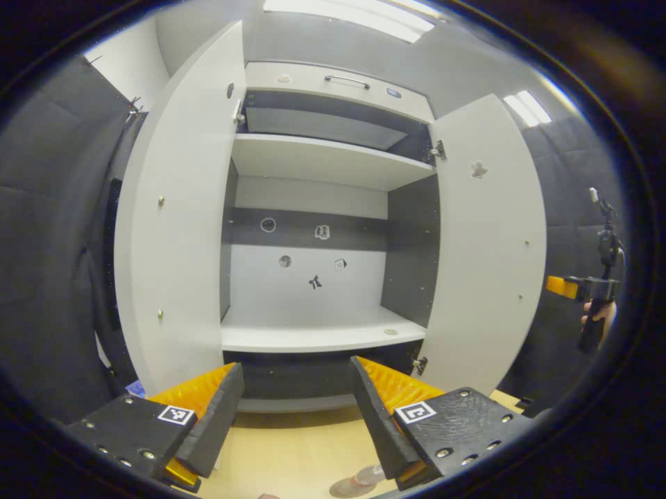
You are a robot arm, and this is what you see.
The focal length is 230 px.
Let me know the depth of the spot at 251,215. Roughly is fine. Reply in plain English.
Answer:
I'd estimate 622 mm.
Find the depth of the spot at 132,209. Roughly is fine. Reply in plain English.
Answer:
The depth is 99 mm.
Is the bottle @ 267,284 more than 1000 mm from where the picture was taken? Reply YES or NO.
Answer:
I don't see a bottle.
